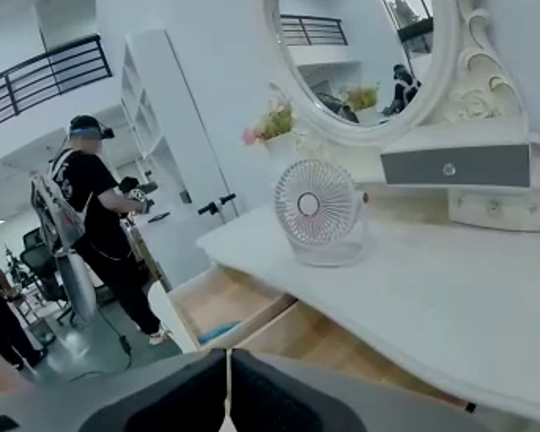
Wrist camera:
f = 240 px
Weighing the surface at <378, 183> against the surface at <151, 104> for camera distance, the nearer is the surface at <378, 183>.
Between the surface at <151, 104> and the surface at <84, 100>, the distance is 262.5 cm.
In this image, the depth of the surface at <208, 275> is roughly 70.8 cm.
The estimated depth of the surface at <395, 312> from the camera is 28.1 cm.
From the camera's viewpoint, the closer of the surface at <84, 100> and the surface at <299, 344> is the surface at <299, 344>.
